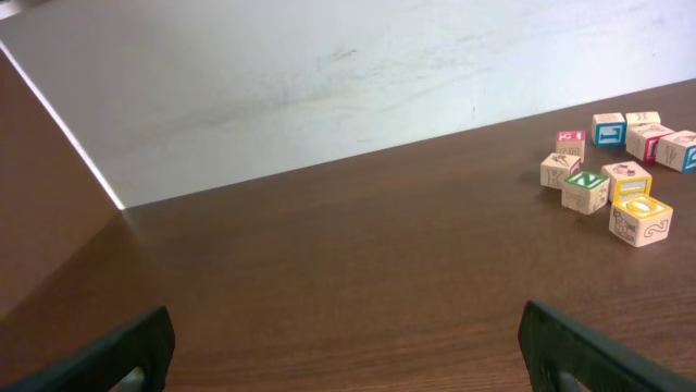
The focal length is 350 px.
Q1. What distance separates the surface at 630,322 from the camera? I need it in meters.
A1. 0.246 meters

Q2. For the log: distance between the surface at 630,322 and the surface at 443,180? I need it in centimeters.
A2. 27.0 centimeters

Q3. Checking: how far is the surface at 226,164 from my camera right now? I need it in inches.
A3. 26.0 inches

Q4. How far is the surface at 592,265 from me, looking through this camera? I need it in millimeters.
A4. 297 millimeters

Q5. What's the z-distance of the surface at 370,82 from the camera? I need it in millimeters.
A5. 569 millimeters

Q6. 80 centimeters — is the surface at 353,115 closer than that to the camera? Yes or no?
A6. Yes

